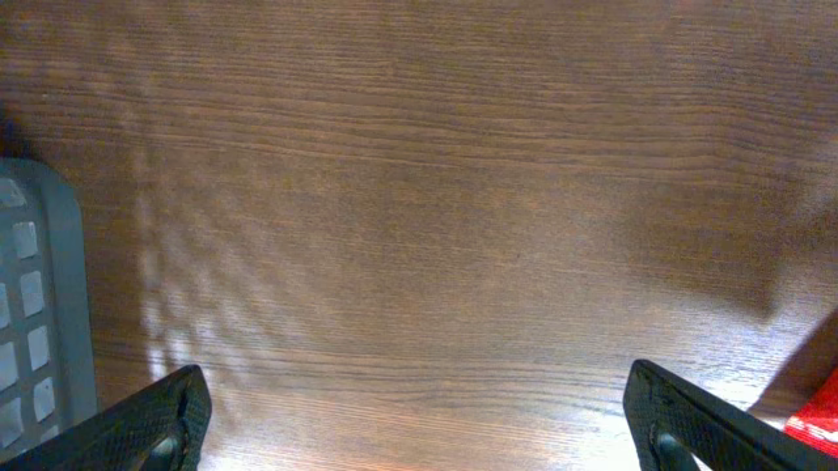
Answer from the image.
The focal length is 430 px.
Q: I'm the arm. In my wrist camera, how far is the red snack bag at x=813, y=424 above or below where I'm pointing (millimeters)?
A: 156 down
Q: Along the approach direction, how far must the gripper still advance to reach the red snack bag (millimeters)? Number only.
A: 120
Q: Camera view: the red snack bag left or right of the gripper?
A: right
